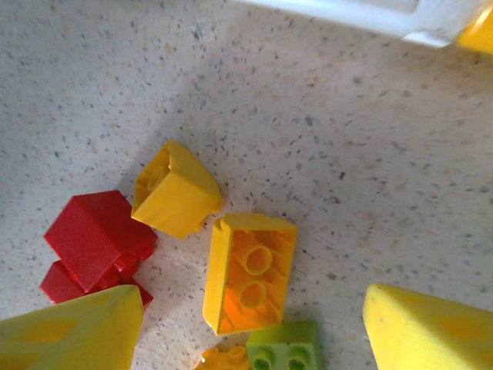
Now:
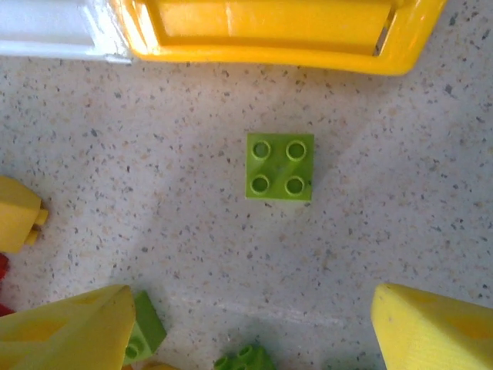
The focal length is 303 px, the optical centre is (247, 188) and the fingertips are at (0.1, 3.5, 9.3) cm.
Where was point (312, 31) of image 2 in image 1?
out of view
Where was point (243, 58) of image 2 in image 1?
out of view
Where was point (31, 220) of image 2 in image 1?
[208, 206]
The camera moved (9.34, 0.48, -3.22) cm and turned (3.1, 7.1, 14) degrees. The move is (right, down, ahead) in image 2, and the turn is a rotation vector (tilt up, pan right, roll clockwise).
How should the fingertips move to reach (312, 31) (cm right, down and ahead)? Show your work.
Same point in image 1: out of view, so can't triangulate
Depth by eye ≈ 11.6 cm
Right of the camera = (x - centre x) · depth / focal length = (312 - 247) · 11.6 / 303 = 2.5 cm
Down from the camera = (y - centre y) · depth / focal length = (31 - 188) · 11.6 / 303 = -6.0 cm
Offset = (right, down, depth) - fingertips = (2.5, -6.0, 11.6) - (0.1, 3.5, 9.3) = (2.4, -9.5, 2.3) cm
Between the fingers? no
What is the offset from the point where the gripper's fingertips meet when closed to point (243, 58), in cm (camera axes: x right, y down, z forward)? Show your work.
Same point in image 1: out of view, so can't triangulate
Depth by eye ≈ 12.9 cm
Right of the camera = (x - centre x) · depth / focal length = (243 - 247) · 12.9 / 303 = -0.2 cm
Down from the camera = (y - centre y) · depth / focal length = (58 - 188) · 12.9 / 303 = -5.5 cm
Offset = (right, down, depth) - fingertips = (-0.2, -5.5, 12.9) - (0.1, 3.5, 9.3) = (-0.3, -9.0, 3.6) cm
Between the fingers? no
